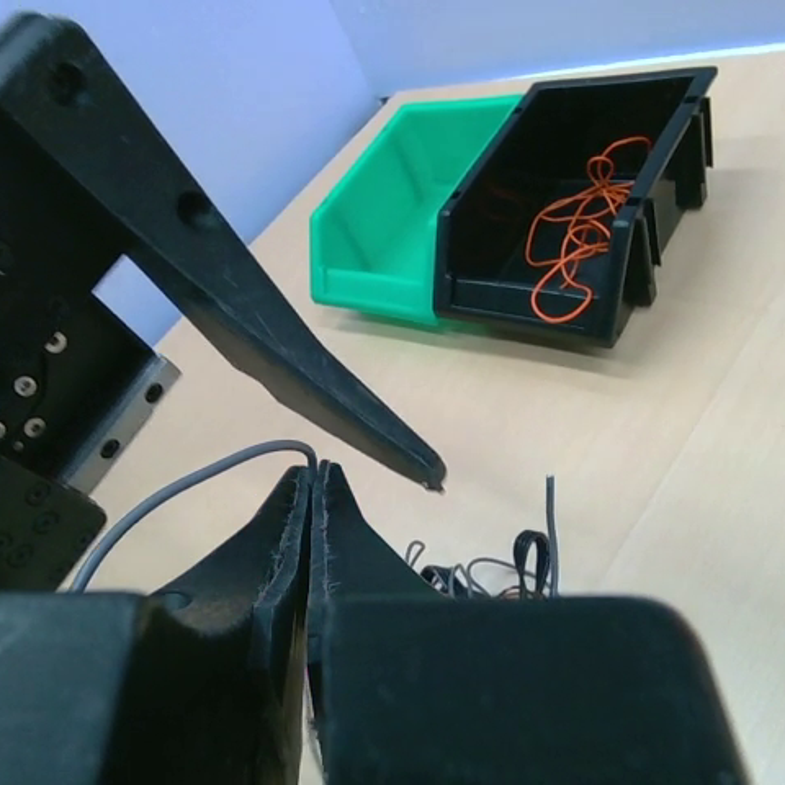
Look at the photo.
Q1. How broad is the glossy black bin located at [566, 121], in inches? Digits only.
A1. 6.3

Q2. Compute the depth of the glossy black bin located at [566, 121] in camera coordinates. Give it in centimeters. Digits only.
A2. 44.8

